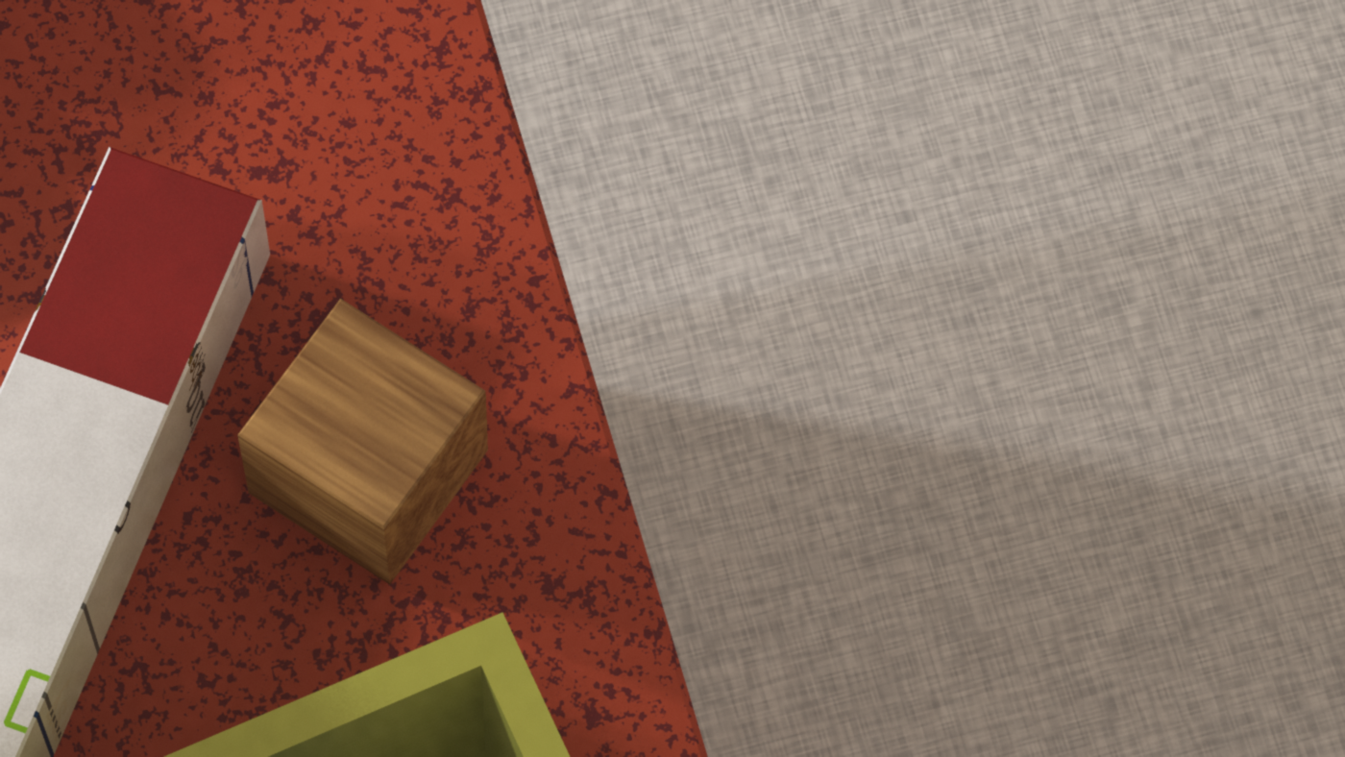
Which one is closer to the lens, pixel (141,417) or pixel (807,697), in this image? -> pixel (141,417)
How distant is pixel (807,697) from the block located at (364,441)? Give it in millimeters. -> 979mm
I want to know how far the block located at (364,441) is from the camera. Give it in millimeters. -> 1117mm
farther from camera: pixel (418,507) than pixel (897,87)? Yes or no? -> no
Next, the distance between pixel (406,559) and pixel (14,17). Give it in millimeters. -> 188mm
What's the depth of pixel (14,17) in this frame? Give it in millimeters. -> 1206mm
